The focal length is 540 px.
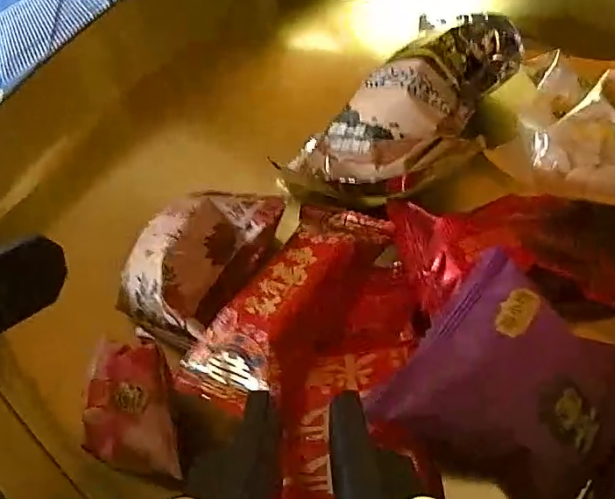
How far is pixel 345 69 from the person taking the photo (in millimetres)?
248

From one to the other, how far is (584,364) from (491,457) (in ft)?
0.104

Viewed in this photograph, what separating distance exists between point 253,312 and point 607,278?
10.9cm

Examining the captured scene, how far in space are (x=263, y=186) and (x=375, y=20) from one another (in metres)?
0.119

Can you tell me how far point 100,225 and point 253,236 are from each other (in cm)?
9.2

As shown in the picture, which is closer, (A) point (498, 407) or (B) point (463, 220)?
(A) point (498, 407)

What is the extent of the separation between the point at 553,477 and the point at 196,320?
0.109 m

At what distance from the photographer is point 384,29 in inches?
10.23

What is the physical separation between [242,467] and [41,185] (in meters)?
0.214

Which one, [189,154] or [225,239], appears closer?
[225,239]

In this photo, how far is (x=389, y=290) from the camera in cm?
15.9

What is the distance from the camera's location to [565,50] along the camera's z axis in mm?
222

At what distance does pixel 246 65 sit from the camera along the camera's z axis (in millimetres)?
268

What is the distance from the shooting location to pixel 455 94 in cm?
18.1

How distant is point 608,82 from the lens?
0.539 ft

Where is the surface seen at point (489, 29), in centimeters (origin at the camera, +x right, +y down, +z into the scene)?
(7.1, -8.7, 19.1)

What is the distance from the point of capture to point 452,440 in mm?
118

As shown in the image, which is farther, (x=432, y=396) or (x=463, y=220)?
(x=463, y=220)

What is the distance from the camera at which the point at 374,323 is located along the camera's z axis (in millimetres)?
155

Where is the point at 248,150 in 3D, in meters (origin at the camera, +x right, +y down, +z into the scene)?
(-0.026, -0.043, 0.232)

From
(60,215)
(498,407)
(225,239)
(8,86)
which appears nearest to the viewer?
(498,407)

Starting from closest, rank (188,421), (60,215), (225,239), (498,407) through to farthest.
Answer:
(498,407), (188,421), (225,239), (60,215)

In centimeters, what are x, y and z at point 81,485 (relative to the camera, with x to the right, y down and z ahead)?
(-7.7, 8.0, 16.0)
